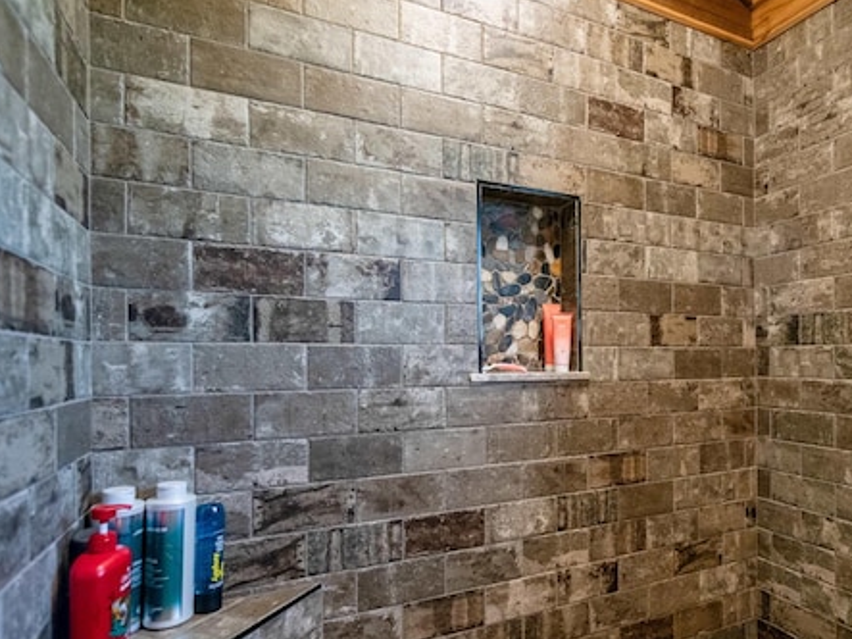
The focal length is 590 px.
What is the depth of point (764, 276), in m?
1.438
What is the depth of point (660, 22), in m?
1.331
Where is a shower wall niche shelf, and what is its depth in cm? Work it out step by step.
Location: (526, 281)
Edges: (522, 382), (527, 189)
Size in pixels = √((527 − 522)² + (382 − 189)²) = 193 px
Physical size ≈ 41.9 cm
Distance = focal length × physical size / size in pixels = 590 × 41.9 / 193 = 128.1 cm
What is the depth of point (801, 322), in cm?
135.7
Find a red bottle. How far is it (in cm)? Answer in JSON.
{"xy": [99, 609], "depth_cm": 74.9}
